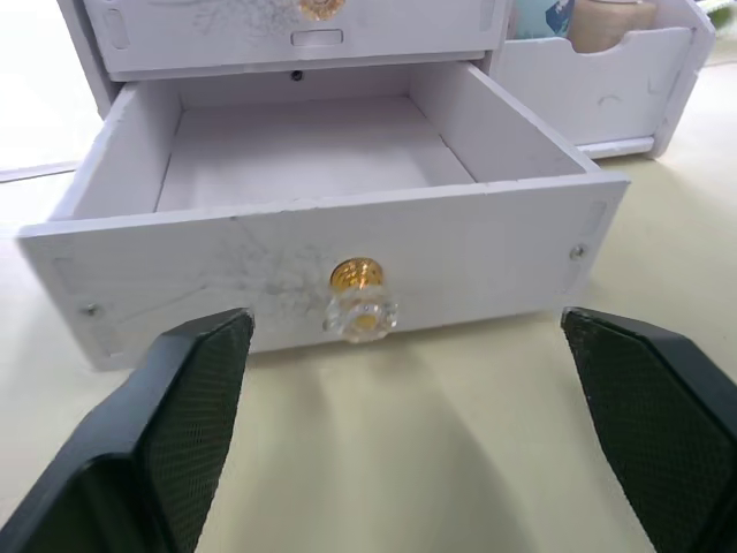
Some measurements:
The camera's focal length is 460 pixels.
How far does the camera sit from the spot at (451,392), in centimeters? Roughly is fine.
From where the picture was taken, the spot at (451,392) is about 13cm away.
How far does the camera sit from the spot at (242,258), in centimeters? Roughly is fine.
From where the picture was taken, the spot at (242,258) is about 11cm away.
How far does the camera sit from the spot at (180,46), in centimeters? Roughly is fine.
From where the picture was taken, the spot at (180,46) is about 16cm away.
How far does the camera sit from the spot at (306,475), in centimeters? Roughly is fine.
From where the picture was taken, the spot at (306,475) is about 11cm away.
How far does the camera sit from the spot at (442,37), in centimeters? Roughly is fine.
From where the picture was taken, the spot at (442,37) is about 18cm away.
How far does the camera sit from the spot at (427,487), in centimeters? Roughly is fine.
From where the picture was taken, the spot at (427,487) is about 11cm away.
